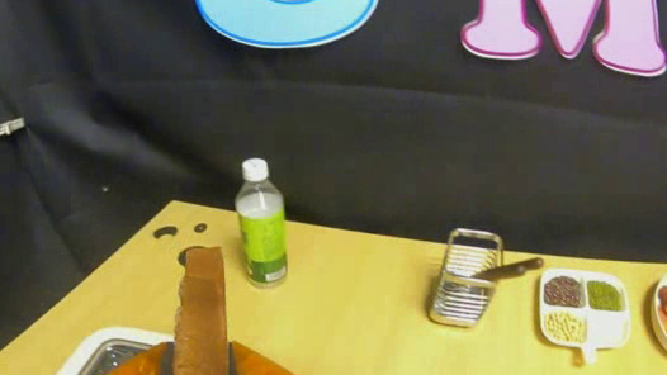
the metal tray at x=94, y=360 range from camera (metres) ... 0.285
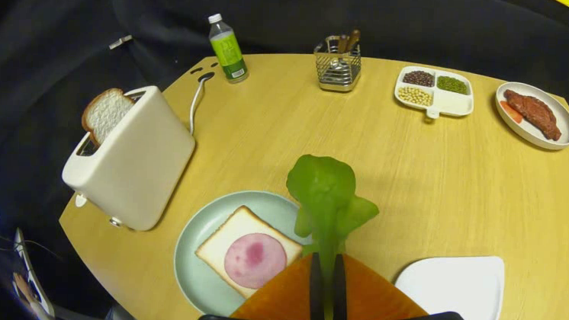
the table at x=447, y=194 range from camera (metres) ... 0.288
